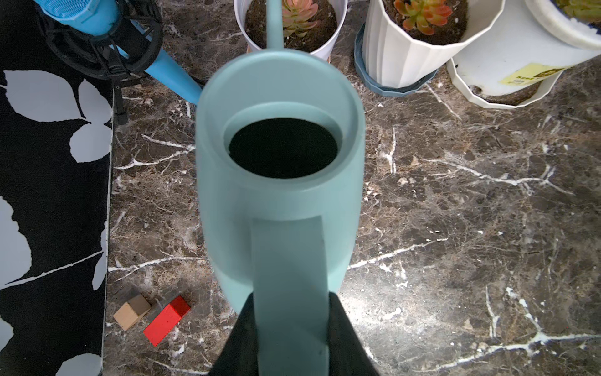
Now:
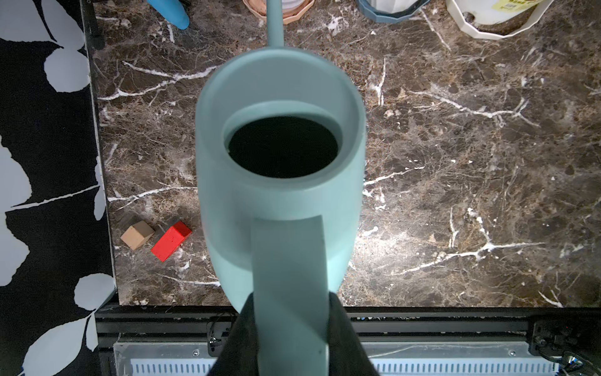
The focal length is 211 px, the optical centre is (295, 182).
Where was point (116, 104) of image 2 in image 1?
[130, 173]
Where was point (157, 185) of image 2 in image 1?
[159, 255]
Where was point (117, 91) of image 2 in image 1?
[133, 161]
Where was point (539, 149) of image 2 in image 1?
[579, 219]
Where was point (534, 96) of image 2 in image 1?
[560, 162]
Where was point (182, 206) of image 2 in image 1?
[182, 278]
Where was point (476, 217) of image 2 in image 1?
[518, 299]
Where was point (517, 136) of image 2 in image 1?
[550, 205]
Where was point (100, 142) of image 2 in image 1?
[110, 209]
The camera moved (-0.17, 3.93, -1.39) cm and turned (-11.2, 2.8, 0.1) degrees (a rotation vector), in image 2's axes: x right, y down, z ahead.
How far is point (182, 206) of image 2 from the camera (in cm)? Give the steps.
Match in image 1: (182, 278)
Lens distortion: small, but non-square pixels can throw off triangulation
Depth by eye ≈ 36.9 cm
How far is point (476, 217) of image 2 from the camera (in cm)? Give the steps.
Match in image 1: (518, 299)
Lens distortion: small, but non-square pixels can throw off triangulation
Depth by eye ≈ 36.5 cm
